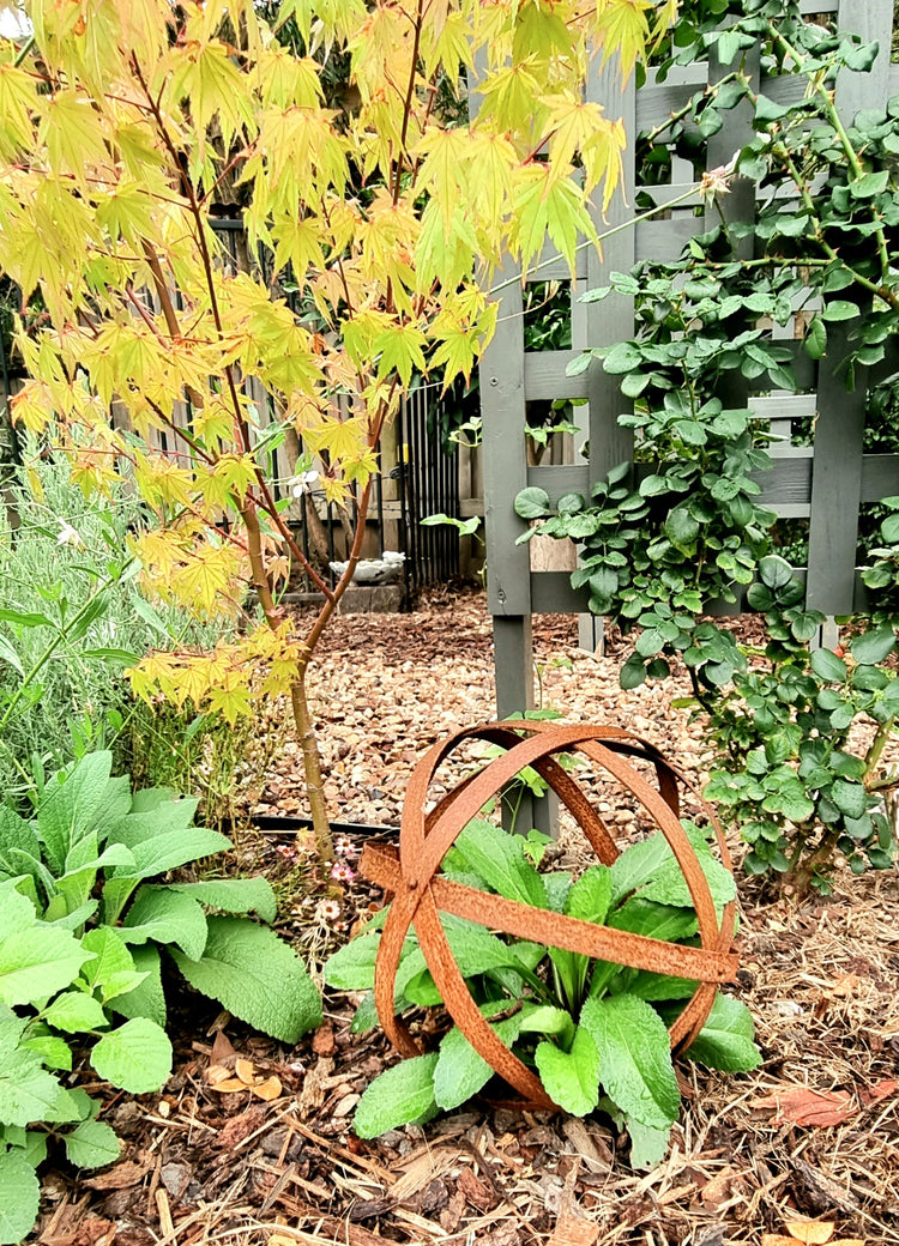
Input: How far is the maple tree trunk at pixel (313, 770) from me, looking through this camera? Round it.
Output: ~133 cm.
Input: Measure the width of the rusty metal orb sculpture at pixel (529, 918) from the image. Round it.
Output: ~35 cm.
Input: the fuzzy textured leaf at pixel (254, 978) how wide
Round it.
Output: ~10 cm.
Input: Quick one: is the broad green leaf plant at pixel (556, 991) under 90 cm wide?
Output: Yep.
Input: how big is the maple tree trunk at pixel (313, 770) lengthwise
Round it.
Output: ~26 cm.
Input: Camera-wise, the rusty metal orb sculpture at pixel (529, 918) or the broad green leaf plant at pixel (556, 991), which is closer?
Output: The rusty metal orb sculpture.
